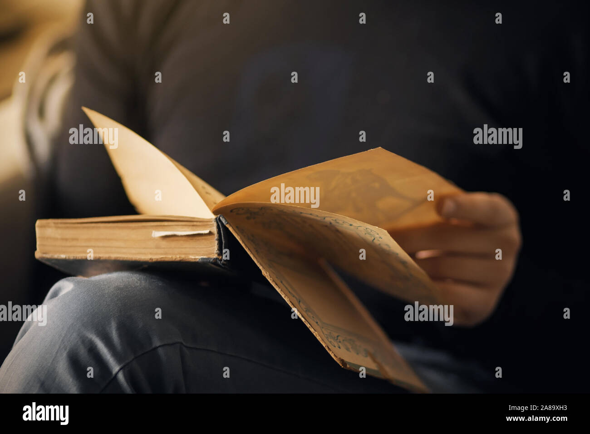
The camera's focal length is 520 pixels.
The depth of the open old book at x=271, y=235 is 35 cm.
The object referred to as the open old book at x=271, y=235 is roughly 26 cm long.
